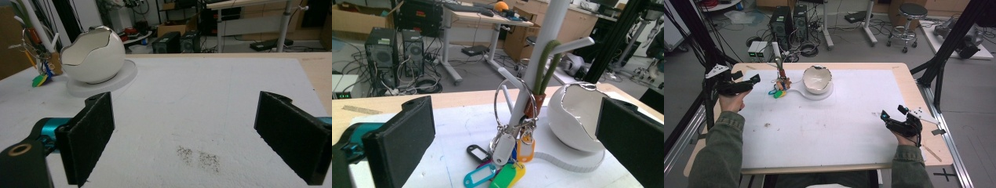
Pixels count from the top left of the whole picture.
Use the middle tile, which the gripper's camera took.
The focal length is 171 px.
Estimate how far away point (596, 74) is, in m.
1.393
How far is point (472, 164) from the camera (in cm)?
26.1
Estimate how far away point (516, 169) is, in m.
0.243
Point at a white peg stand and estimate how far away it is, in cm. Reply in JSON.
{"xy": [535, 59], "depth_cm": 19.3}
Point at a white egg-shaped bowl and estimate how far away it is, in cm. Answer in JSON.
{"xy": [571, 120], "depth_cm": 27.5}
